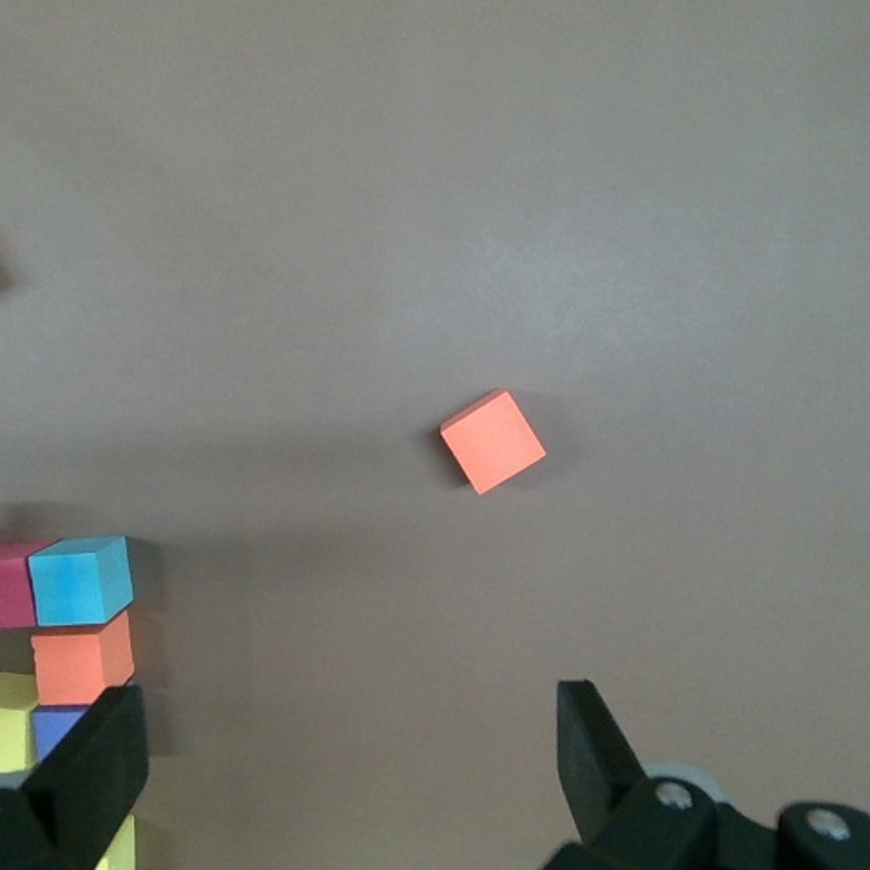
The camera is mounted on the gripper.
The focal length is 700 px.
Please state the horizontal and vertical adjustment that aligns the gripper's axis with the orange block located at (490, 435). Use mm. Right by 86 mm, up by 16 mm
What's the depth to the orange block located at (490, 435) (mm)? 550 mm
